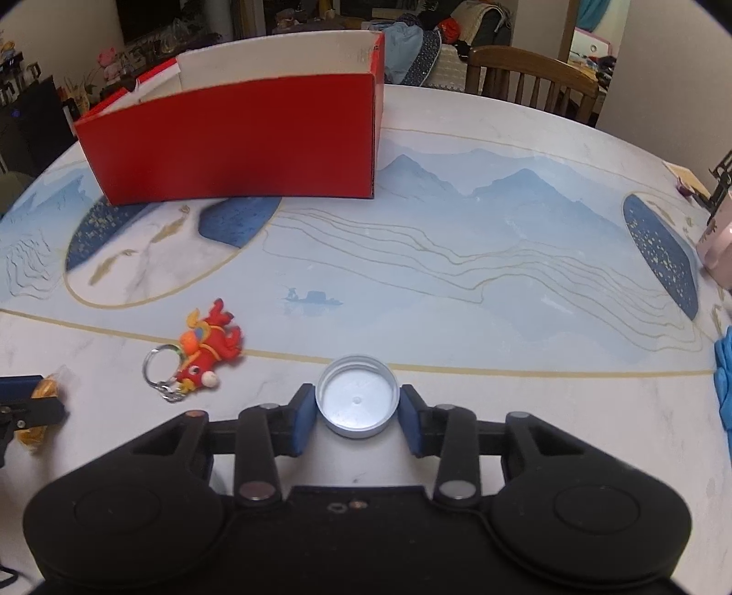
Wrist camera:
Q: Should I advise someone starting from the red dragon keychain to search to the right in the image for the metal lid?
A: yes
Q: To pan the camera from the red dragon keychain toward the metal lid, which way should it not turn, right or left?
A: left
